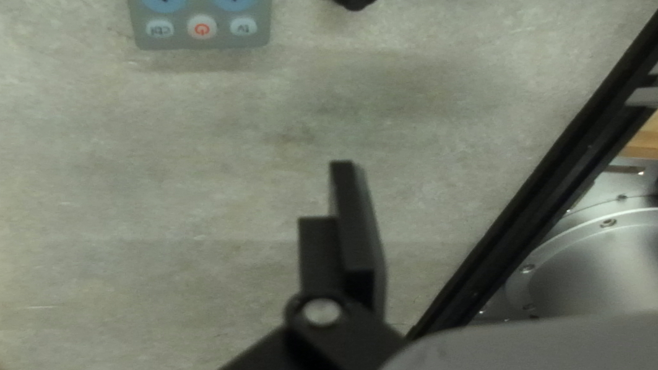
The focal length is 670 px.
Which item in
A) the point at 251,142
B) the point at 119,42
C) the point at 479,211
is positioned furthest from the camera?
the point at 479,211

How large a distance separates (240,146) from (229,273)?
11.1 cm

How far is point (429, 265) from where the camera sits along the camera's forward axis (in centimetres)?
41.6

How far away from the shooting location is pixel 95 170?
0.305 m

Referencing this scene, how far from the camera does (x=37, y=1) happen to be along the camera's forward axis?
0.231 meters

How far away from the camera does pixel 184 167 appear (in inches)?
12.26

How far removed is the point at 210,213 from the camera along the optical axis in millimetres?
343

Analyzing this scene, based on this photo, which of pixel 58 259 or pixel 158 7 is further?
pixel 58 259

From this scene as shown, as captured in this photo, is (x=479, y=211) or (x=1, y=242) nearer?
(x=1, y=242)

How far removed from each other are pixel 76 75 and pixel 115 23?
1.21 inches

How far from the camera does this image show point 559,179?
34.2 centimetres

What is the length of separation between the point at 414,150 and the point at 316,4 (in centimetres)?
10.2

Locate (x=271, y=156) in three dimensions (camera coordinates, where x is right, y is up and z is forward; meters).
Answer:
(-0.027, 0.014, 0.314)

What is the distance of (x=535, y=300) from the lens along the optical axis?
1.391ft

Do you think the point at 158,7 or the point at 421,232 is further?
the point at 421,232

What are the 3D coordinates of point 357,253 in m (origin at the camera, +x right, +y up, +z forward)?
(0.005, -0.012, 0.114)

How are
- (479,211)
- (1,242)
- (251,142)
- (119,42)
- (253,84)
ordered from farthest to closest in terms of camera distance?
(479,211) → (1,242) → (251,142) → (253,84) → (119,42)

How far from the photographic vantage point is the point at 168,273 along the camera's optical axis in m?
0.381

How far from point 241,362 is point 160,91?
19.0 centimetres

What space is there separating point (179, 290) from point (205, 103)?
0.511 ft

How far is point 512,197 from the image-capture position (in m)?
0.370

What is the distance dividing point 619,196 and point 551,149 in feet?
0.275

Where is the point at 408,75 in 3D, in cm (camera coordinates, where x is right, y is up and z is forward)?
(3.4, 4.7, 28.6)
